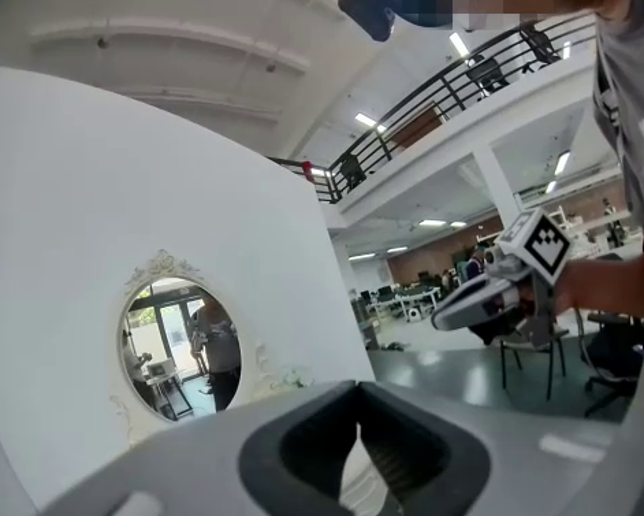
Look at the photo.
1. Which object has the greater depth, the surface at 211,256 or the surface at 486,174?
The surface at 486,174
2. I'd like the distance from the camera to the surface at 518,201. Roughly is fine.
175 centimetres
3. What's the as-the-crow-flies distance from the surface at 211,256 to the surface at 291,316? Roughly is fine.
47 centimetres
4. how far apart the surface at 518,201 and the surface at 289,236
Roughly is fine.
257 centimetres
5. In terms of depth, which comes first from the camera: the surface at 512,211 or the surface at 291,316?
The surface at 291,316
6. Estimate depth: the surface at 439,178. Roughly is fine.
283 centimetres
